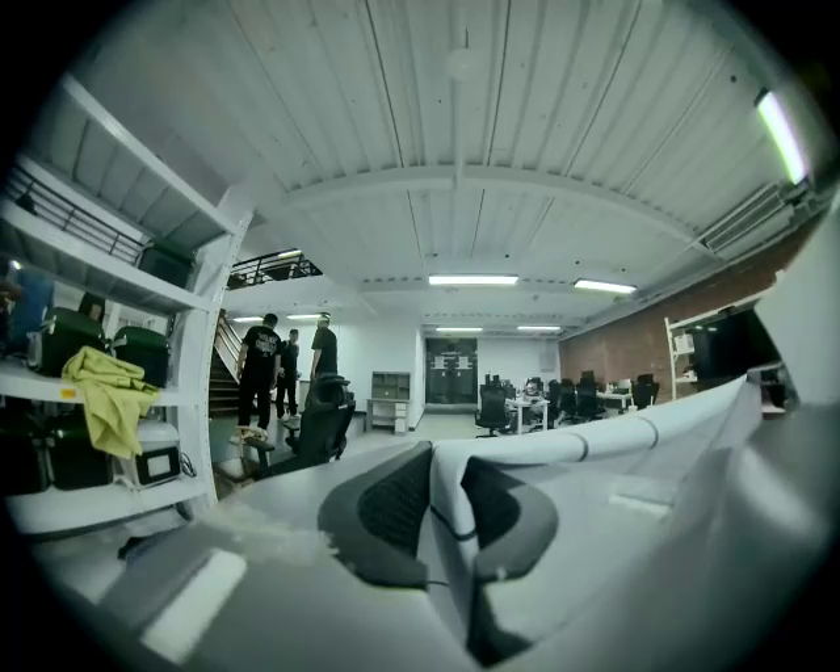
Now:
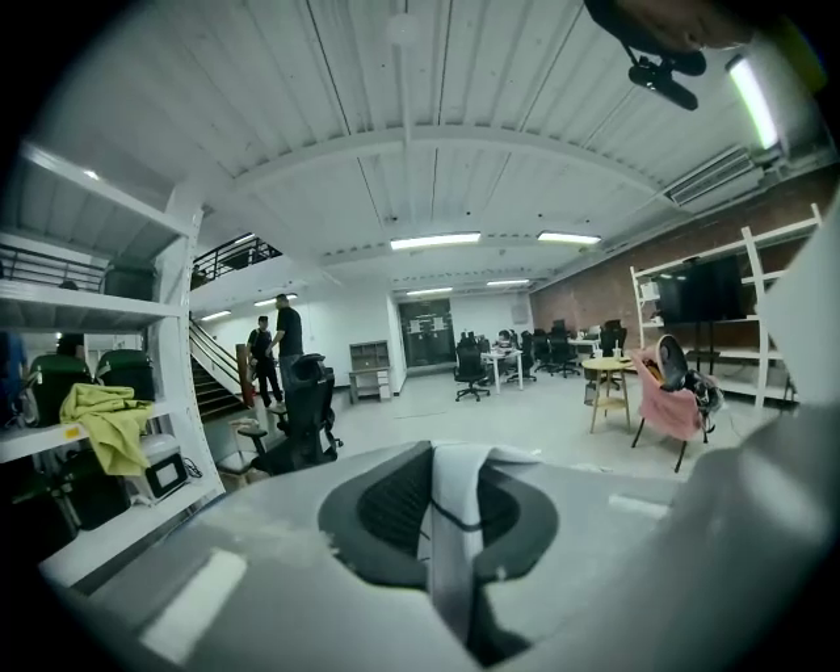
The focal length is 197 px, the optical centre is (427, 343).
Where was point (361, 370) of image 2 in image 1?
[380, 399]
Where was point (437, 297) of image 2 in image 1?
[466, 336]
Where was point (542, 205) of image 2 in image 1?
[580, 251]
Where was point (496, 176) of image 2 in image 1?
[538, 221]
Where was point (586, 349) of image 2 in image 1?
[614, 404]
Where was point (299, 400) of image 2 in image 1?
[316, 423]
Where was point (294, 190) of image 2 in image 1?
[344, 215]
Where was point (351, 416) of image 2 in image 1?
[362, 444]
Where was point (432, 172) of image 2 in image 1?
[477, 213]
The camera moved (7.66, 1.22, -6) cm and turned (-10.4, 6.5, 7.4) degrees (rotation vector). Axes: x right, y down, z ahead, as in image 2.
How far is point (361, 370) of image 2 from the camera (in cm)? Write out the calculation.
Same point in image 1: (380, 399)
Lens distortion: small
Corrected for the turn = (380, 399) rotated by (10.4, -6.5, -7.4) degrees = (363, 370)
Parallax in x = 363 - 361 = 2 px, too small to triangulate
Depth: about 414.5 cm
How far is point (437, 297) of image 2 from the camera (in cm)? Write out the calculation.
Same point in image 1: (466, 336)
Lens distortion: small
Corrected for the turn = (466, 336) rotated by (10.4, -6.5, -7.4) degrees = (440, 296)
Parallax in x = 440 - 437 = 3 px, too small to triangulate
Depth: about 520.9 cm
